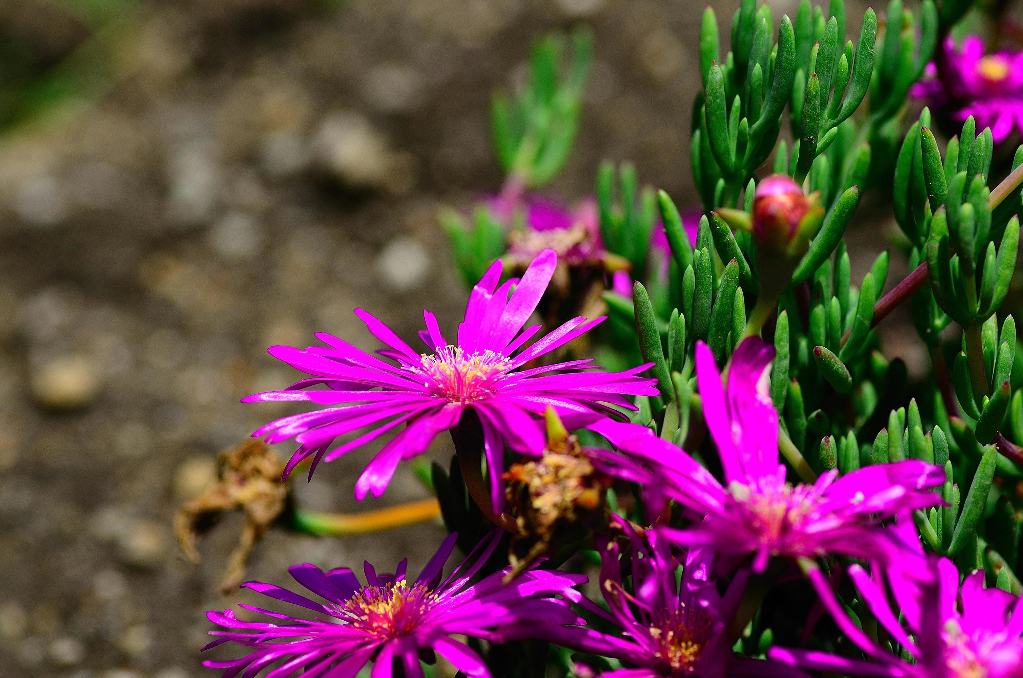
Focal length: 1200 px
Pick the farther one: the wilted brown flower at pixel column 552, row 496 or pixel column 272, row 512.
pixel column 272, row 512

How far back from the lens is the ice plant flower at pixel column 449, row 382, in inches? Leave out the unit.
5.4

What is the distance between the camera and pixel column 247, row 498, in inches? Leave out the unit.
7.2

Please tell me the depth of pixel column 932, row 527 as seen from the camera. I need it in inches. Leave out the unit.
5.6

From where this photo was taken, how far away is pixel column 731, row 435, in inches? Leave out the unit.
5.1

